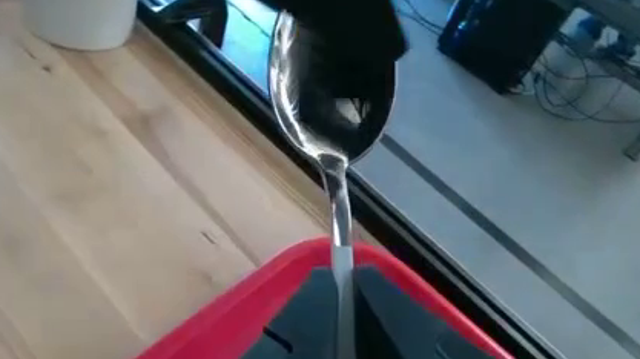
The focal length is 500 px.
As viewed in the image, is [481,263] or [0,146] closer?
[0,146]

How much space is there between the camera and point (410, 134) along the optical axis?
2.059m

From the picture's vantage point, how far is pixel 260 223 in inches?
13.88

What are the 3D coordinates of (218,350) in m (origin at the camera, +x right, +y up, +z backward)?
(-0.056, -0.095, -0.270)

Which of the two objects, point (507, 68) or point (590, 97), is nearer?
point (507, 68)

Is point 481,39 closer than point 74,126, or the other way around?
point 74,126

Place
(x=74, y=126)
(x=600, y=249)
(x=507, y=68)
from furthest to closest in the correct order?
(x=507, y=68) > (x=600, y=249) > (x=74, y=126)

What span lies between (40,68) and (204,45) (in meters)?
0.141

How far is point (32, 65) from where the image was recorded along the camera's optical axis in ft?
1.264

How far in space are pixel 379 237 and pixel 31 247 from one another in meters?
0.236

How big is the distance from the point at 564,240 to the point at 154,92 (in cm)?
187.3

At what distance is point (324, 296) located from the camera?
8.8 cm

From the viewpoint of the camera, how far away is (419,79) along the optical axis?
7.937 feet

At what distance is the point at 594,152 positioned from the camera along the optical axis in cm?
251.0

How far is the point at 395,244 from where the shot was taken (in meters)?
0.374

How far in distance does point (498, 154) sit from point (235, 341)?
2.084 metres

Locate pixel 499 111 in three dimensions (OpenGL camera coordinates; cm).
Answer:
(86.0, 32.5, -246.8)

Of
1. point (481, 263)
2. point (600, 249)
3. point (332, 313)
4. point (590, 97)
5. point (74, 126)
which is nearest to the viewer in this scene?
point (332, 313)

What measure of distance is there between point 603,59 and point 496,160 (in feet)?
3.974

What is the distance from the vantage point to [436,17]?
286.6 centimetres

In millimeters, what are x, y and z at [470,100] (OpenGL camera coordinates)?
(713, 373, -2440)

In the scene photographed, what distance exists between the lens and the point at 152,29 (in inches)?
18.53

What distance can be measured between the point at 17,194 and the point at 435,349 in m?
0.308
